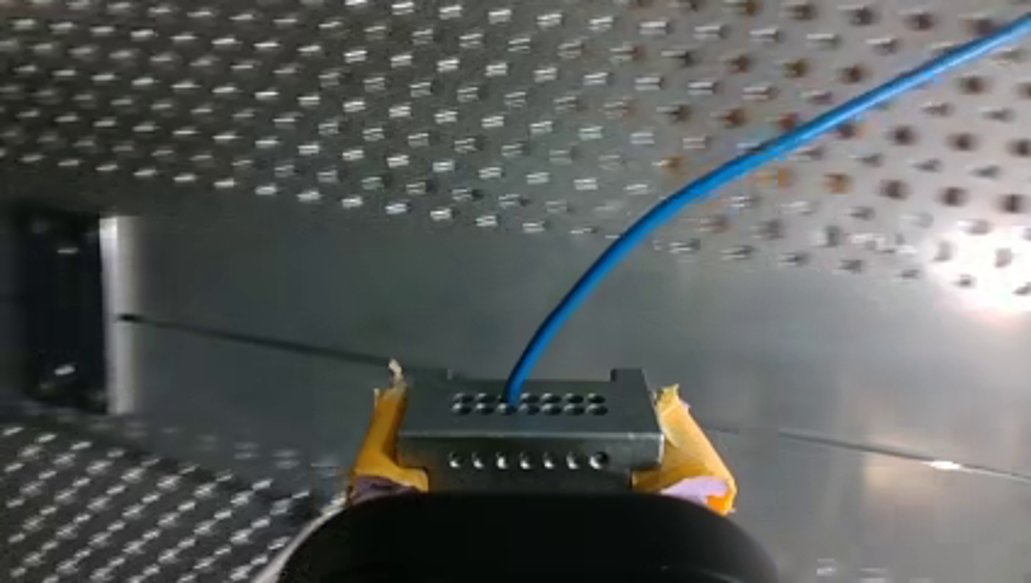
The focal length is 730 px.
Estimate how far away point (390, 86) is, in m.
0.301
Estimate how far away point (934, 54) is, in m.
0.259
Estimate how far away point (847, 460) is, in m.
0.291
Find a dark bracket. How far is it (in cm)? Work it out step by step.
Pixel: (59, 236)
Edges: (57, 213), (64, 407)
Span in the image = √((64 − 57)² + (407 − 213)²) = 194 px
Actual span ≈ 9.4 cm
Depth = focal length × actual span ÷ span in the image = 730 × 9.4 ÷ 194 = 35.4 cm
